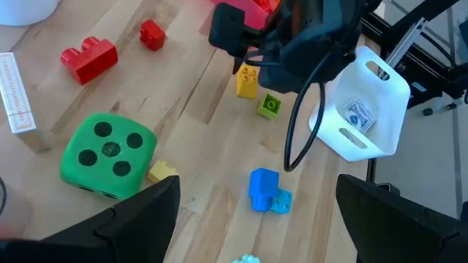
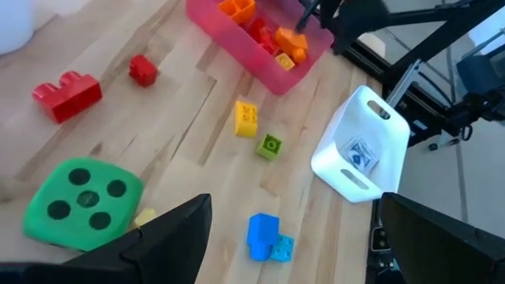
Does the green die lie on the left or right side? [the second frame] left
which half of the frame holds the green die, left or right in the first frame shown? left
